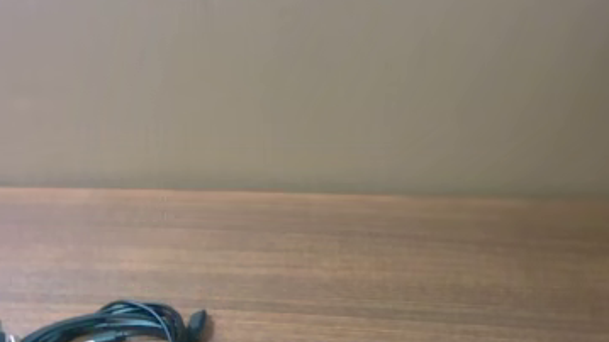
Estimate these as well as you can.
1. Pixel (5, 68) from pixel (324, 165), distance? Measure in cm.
around 37.3 cm
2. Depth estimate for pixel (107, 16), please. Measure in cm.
around 63.5 cm
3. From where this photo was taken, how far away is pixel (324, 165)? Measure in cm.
around 65.1 cm
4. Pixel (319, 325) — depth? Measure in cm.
around 41.6 cm
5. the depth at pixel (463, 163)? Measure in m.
around 0.617 m
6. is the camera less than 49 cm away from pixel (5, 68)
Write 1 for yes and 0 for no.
0
